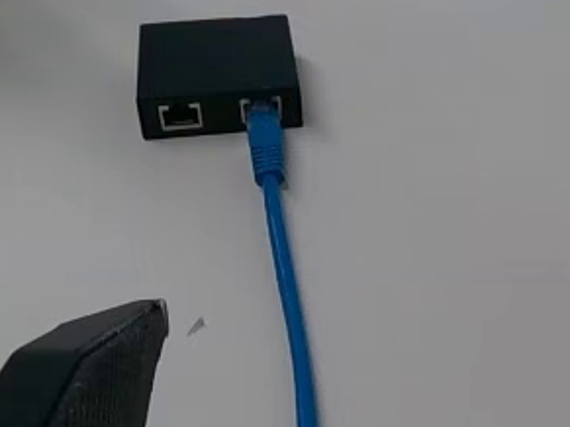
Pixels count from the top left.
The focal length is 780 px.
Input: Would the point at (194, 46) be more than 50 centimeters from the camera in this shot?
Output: no
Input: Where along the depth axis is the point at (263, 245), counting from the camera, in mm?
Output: The camera is 238 millimeters from the point at (263, 245).
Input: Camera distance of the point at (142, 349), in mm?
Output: Around 96 millimeters.
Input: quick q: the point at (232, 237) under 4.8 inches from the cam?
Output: no
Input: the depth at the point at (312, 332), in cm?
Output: The point at (312, 332) sits about 21.3 centimeters away.
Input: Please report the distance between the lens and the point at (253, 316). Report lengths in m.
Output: Around 0.219 meters.
